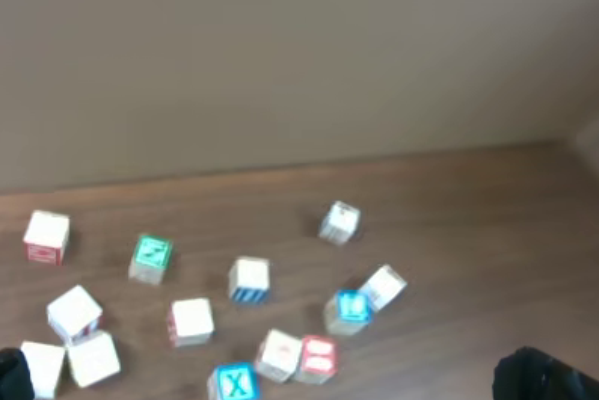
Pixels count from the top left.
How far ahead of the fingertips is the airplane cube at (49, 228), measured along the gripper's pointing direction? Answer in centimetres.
Around 30.3 cm forward.
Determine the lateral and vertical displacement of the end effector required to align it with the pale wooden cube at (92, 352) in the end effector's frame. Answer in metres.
It's 0.138 m to the left and 0.197 m down.
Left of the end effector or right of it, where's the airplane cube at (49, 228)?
Confirmed: left.
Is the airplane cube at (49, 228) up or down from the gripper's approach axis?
In the gripper's own frame, pointing straight at the airplane cube at (49, 228) requires the gripper to move down.
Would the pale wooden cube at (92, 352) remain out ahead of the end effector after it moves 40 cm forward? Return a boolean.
false
